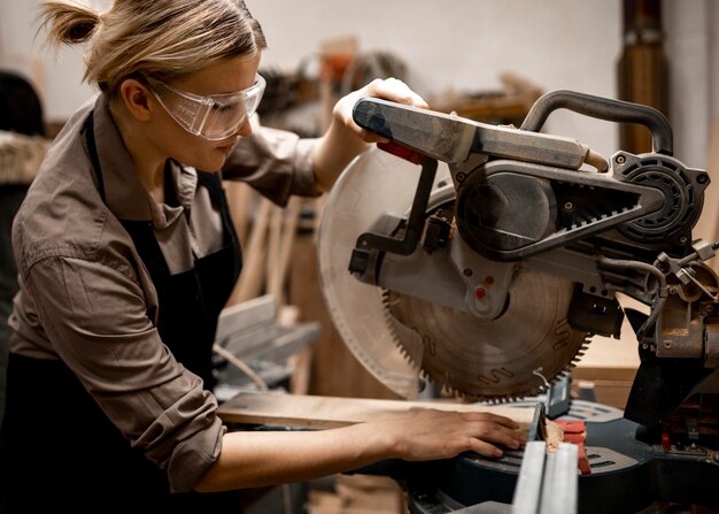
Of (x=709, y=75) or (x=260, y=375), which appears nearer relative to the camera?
(x=260, y=375)

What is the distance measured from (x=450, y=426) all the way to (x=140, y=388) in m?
0.48

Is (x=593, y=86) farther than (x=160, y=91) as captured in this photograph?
Yes

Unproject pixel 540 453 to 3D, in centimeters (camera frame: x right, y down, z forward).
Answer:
(21, 23, 90)

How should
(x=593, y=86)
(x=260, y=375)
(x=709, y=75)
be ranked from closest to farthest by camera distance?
(x=260, y=375)
(x=709, y=75)
(x=593, y=86)

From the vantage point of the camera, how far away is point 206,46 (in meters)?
1.16

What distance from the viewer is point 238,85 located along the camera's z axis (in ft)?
3.99

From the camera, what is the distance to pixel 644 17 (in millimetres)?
2766

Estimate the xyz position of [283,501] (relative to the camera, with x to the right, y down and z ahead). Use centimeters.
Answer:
(-18, 57, 179)

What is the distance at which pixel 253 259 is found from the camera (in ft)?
11.9

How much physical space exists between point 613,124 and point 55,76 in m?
2.91

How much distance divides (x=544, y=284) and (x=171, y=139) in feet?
2.13

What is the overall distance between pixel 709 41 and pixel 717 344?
6.05 feet

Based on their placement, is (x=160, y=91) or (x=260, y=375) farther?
(x=260, y=375)

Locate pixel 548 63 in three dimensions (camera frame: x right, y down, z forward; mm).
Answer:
(791, -808, 3215)

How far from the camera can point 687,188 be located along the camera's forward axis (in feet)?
3.52

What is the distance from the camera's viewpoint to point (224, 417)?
1.39m

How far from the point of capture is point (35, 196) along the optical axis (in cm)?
122

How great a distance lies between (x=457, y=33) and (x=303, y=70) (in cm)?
74

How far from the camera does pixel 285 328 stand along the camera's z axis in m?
2.69

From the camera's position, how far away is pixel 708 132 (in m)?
2.49

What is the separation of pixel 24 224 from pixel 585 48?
2.52m

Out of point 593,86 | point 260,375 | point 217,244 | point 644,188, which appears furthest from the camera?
point 593,86
